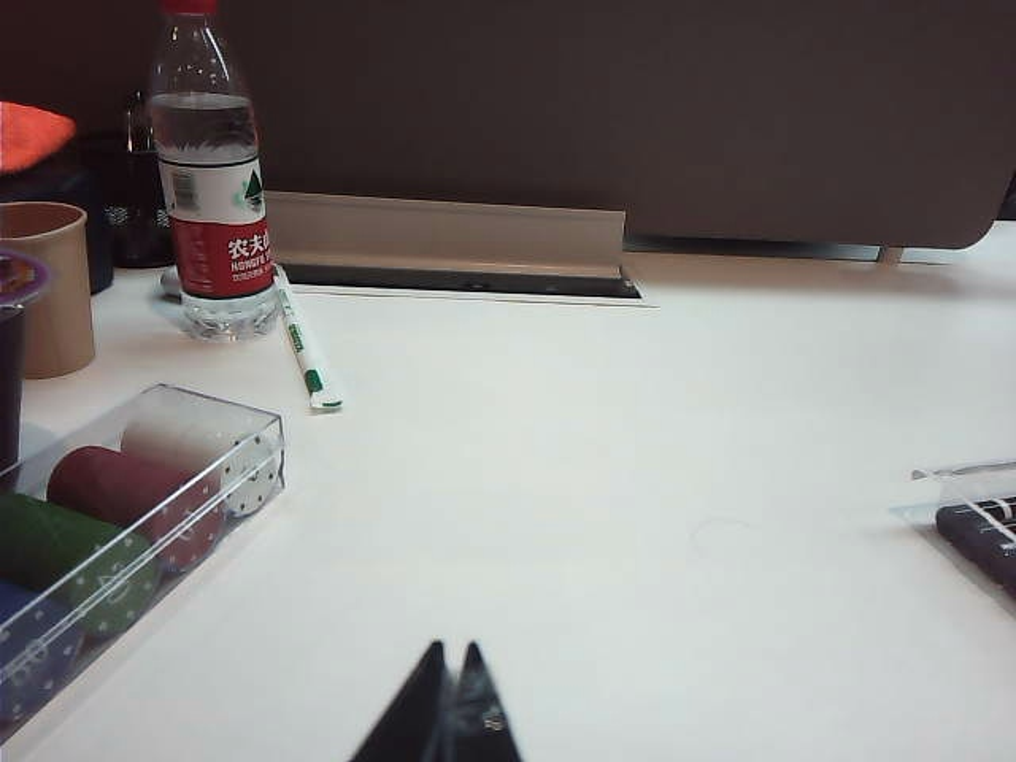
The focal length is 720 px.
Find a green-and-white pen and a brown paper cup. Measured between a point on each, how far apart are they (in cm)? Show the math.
Green-and-white pen: at (326, 397), depth ~ 44.8 cm
Brown paper cup: at (61, 334), depth ~ 44.6 cm
Gap in the image plane ~ 16.7 cm
Depth gap = 44.8 - 44.6 = 0.2 cm
Straight-line distance = sqrt(gap in the image plane**2 + depth gap**2) = sqrt(16.7**2 + 0.2**2) = 16.7 cm
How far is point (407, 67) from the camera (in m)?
0.639
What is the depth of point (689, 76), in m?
0.664
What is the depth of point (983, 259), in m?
0.846
